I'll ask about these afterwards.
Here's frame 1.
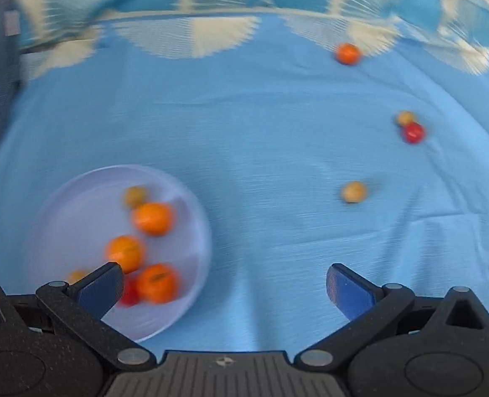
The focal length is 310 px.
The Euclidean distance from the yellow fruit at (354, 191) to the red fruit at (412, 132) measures 15.0cm.
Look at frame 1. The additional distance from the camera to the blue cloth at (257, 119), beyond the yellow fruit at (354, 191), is 6.3cm.
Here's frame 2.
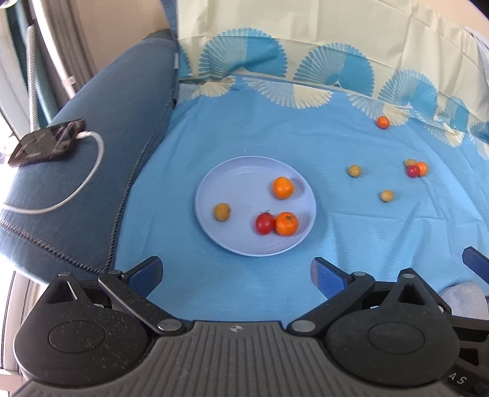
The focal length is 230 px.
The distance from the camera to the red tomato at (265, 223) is 33.9cm.
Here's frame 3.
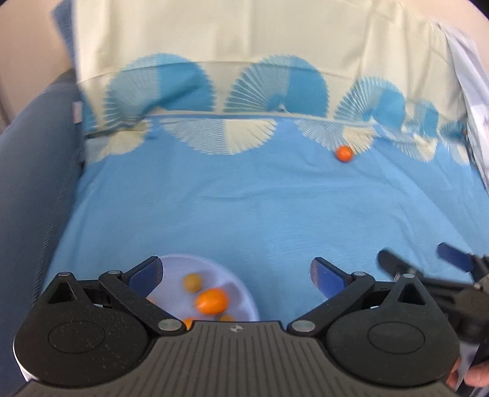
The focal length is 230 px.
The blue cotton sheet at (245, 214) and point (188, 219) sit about 9.3cm from each other.
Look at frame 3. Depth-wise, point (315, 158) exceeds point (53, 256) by 19.0cm.
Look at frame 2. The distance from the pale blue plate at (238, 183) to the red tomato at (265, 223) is 9.8cm.
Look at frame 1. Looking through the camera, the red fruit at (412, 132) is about 38.7cm away.
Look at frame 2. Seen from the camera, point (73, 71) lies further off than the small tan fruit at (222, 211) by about 24.8cm.
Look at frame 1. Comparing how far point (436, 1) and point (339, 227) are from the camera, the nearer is point (339, 227).
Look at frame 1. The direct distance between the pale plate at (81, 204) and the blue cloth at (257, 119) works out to 24.2cm.
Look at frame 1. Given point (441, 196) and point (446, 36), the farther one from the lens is point (446, 36).
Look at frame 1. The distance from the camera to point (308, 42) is 48.4cm.
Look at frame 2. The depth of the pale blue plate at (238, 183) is 40.2cm.
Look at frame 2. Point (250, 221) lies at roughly 36.3cm from the camera.
